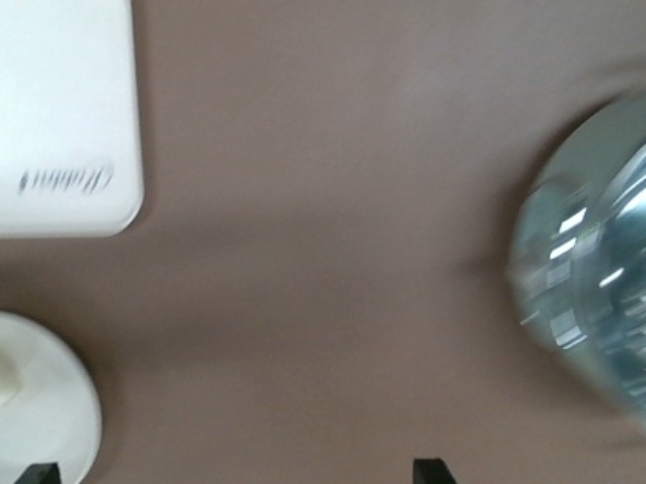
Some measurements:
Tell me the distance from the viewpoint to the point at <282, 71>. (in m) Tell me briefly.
The point at <282, 71> has a depth from the camera of 0.484 m.
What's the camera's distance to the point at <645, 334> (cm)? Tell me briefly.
Looking through the camera, the point at <645, 334> is about 45.6 cm away.
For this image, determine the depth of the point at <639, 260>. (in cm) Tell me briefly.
The point at <639, 260> lies at roughly 46.6 cm from the camera.
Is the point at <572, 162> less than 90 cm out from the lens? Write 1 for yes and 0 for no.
1
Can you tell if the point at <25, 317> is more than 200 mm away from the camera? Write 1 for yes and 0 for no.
1
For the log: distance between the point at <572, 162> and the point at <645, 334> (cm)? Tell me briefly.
Taking depth into account, the point at <572, 162> and the point at <645, 334> are 14.3 cm apart.
